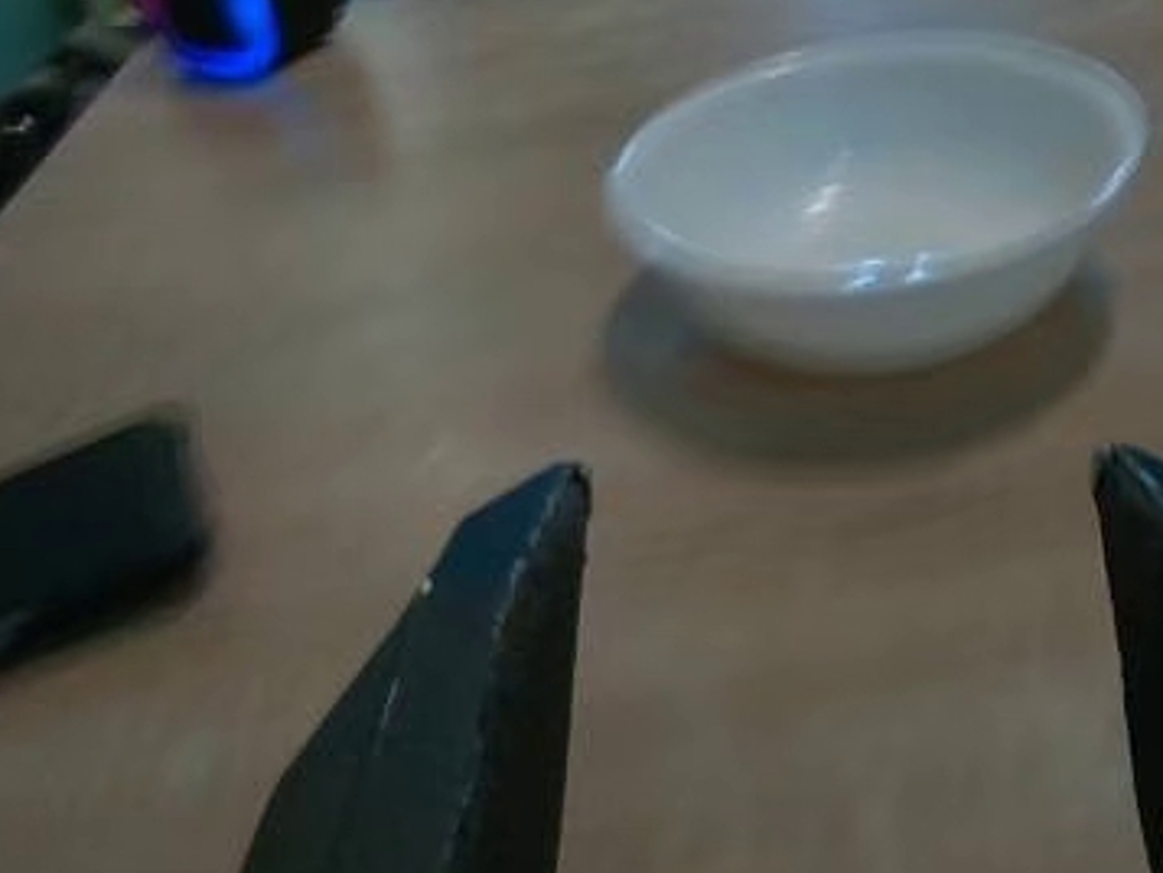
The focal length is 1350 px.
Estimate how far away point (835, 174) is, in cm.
42.4
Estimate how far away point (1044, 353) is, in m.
0.360
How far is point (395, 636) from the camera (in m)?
0.083
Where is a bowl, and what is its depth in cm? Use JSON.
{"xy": [874, 193], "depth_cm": 42.1}
